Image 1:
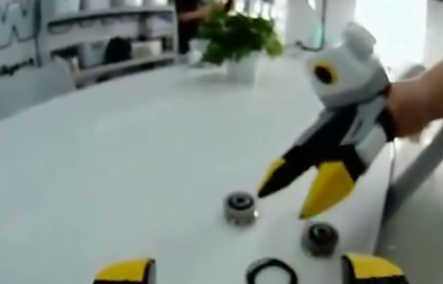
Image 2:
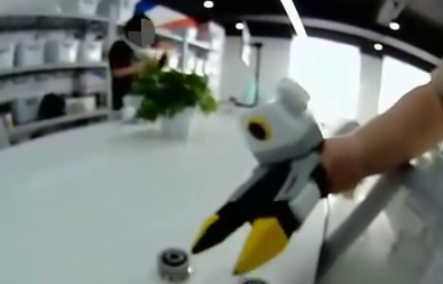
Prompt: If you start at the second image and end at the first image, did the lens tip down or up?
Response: down

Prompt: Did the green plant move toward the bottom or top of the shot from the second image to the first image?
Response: top

